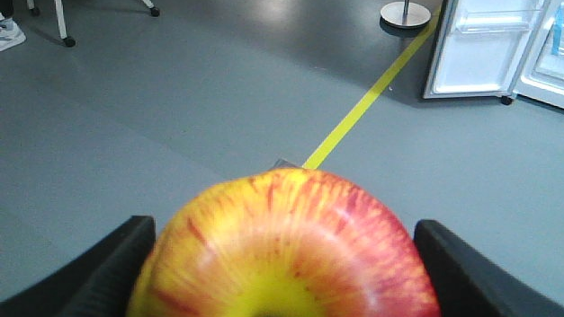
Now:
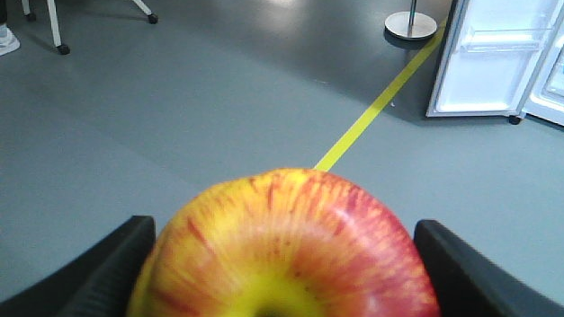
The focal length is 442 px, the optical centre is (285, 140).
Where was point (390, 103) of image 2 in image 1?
[388, 87]
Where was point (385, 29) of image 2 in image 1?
[381, 18]
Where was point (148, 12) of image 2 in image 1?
[151, 5]
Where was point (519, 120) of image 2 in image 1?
[511, 101]
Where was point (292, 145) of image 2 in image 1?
[295, 127]
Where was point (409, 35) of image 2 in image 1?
[404, 24]
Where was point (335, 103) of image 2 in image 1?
[335, 88]
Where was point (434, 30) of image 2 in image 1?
[428, 18]
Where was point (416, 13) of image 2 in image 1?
[411, 3]
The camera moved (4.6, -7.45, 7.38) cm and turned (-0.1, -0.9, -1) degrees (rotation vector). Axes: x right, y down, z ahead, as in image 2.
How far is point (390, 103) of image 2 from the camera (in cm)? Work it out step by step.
Same point in image 1: (388, 87)
Lens distortion: small
Corrected for the turn = (388, 87) rotated by (0.1, 0.9, 1) degrees = (396, 88)
Disparity in y = 88 - 103 = -15 px
Pixels from centre = 88 - 140 = -52 px
Depth = (focal length * move down - pixels from centre * move ahead) / disparity = (442 * (-7.45) - (-52) * 7.38) / (-15) = (-3292.9 - (-383.76)) / (-15) = -2909.14 / (-15) = 193.9 cm
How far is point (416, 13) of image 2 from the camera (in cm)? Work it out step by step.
Same point in image 1: (411, 3)
Lens distortion: small
Corrected for the turn = (411, 3) rotated by (0.1, 0.9, 1) degrees = (421, 4)
Disparity in y = 4 - 13 = -9 px, too small to triangulate
Depth by eye ≈ 249.0 cm
